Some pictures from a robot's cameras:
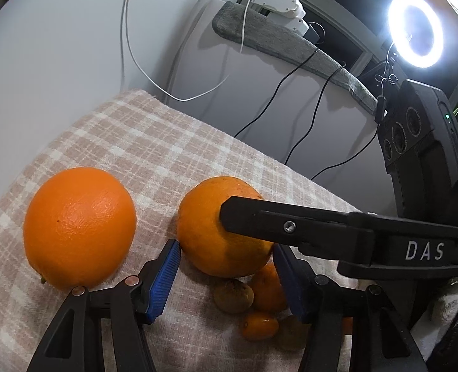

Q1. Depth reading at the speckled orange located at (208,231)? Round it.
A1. roughly 10 centimetres

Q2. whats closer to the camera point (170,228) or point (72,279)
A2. point (72,279)

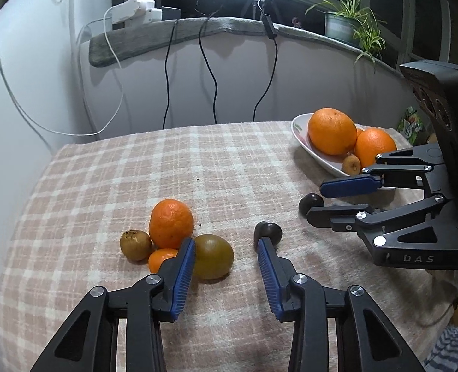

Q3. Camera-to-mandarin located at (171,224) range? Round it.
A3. roughly 13 centimetres

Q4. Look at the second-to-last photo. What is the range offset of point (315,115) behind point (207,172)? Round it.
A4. roughly 20 centimetres

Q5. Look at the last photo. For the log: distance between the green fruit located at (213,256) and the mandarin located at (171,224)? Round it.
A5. roughly 4 centimetres

